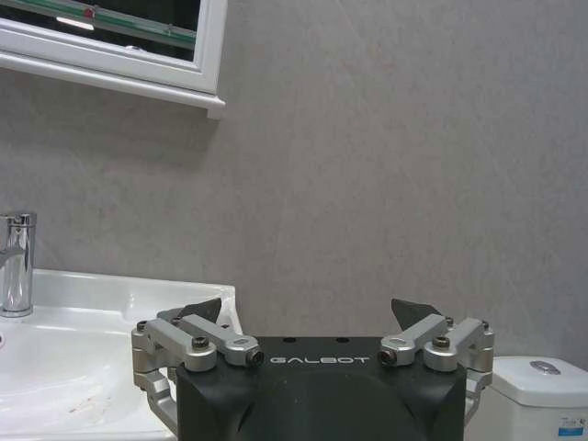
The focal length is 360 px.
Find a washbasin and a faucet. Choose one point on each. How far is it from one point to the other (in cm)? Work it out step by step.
Washbasin: at (68, 388), depth ≈ 59.7 cm
Faucet: at (16, 256), depth ≈ 63.4 cm
Offset across the image ≈ 24.6 cm
Depth offset = 63.4 - 59.7 = 3.7 cm
Distance = sqrt(offset across the image^2 + depth offset^2) = sqrt(24.6^2 + 3.7^2) = 24.9 cm
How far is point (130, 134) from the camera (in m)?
0.747
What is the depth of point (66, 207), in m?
0.730
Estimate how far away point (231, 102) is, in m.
0.794
